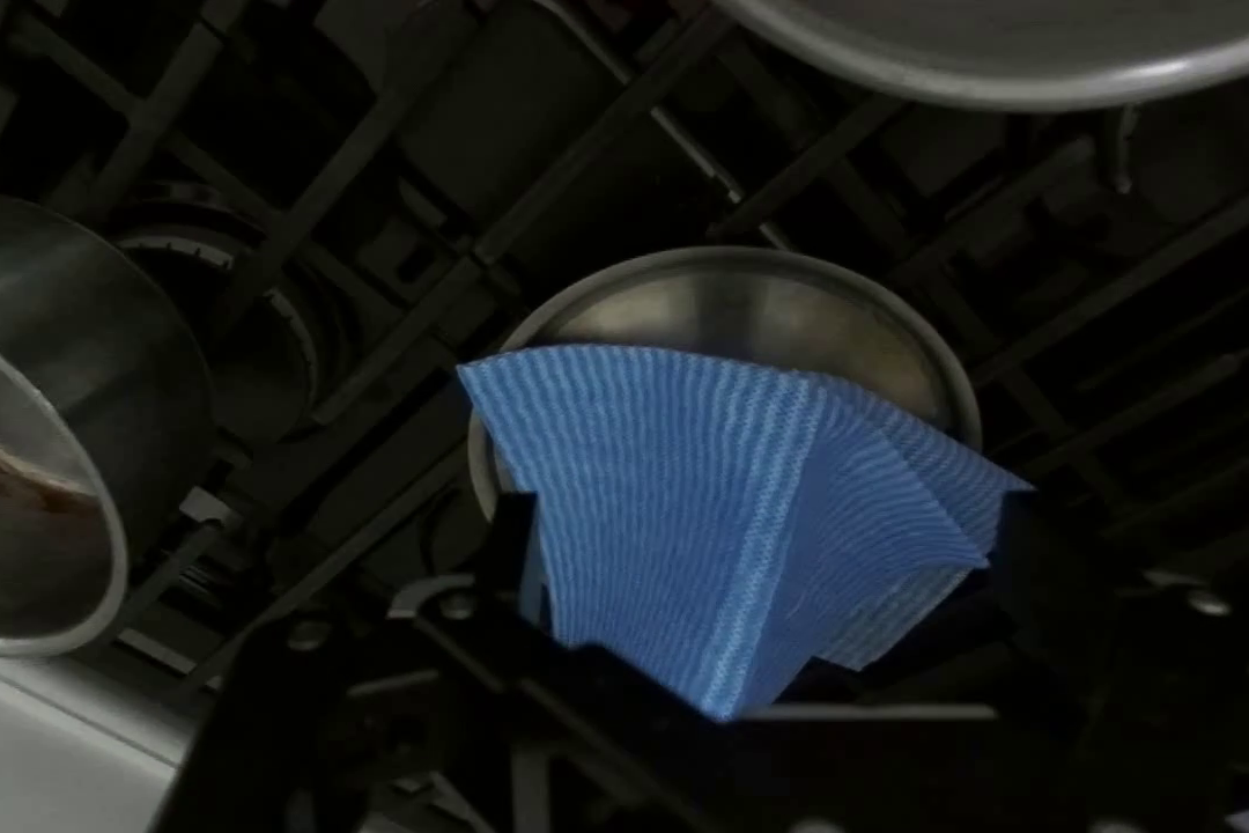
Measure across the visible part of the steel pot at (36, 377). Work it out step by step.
Real size ~ 15.0 cm
Edge pixels: (38, 207), (38, 654)
Size in the image = 654 - 207 = 447 px
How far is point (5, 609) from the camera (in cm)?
30.7
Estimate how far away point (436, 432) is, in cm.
35.3
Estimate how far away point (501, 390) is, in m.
0.302
